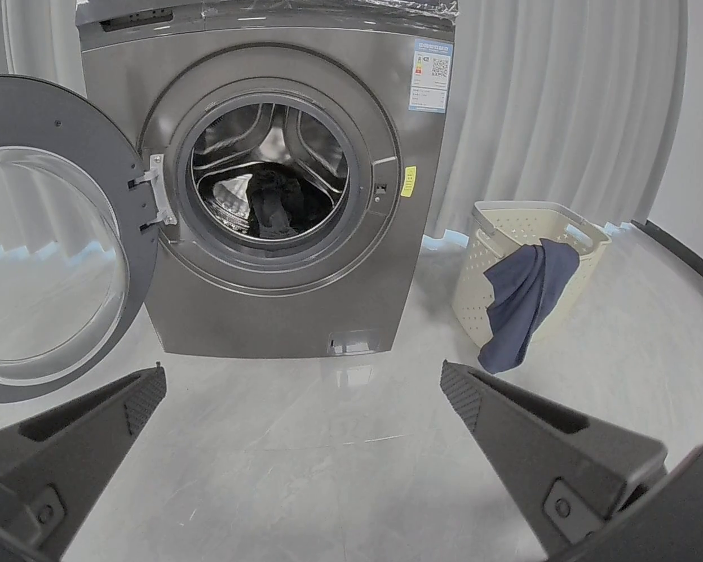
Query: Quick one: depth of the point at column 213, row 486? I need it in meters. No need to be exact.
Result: 0.48
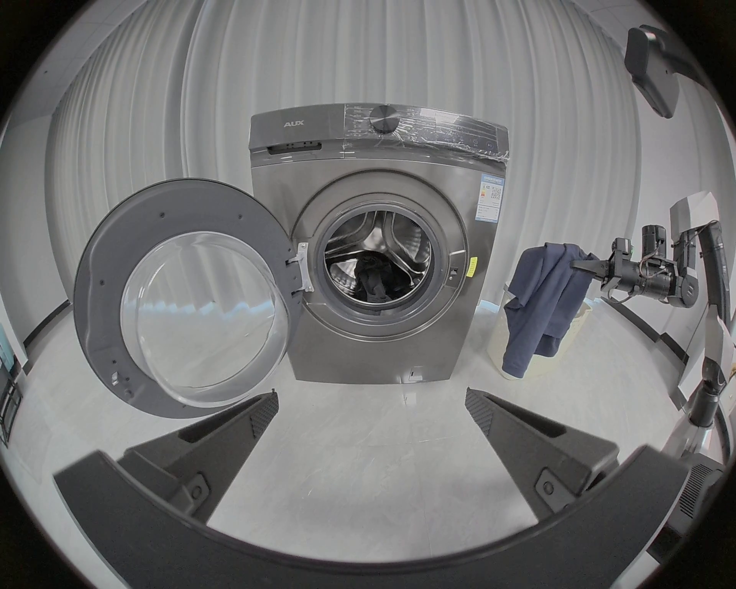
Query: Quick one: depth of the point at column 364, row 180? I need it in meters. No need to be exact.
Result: 0.39
